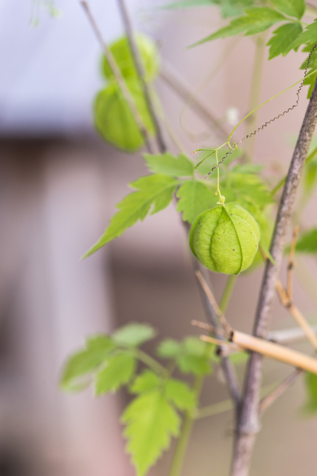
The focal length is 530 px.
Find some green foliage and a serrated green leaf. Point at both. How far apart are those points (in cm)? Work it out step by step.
Green foliage: pixel (139, 206), depth ≈ 21.8 cm
Serrated green leaf: pixel (247, 23), depth ≈ 21.4 cm
Difference in the image plane ≈ 8.5 cm
Depth difference = 21.8 - 21.4 = 0.4 cm
Distance = √(difference in the image plane² + depth difference²) = √(8.5² + 0.4²) = 8.5 cm
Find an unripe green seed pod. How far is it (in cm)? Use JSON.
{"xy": [225, 238], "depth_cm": 19.1}
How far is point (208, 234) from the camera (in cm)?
19.0
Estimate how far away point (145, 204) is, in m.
0.220
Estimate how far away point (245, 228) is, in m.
0.193
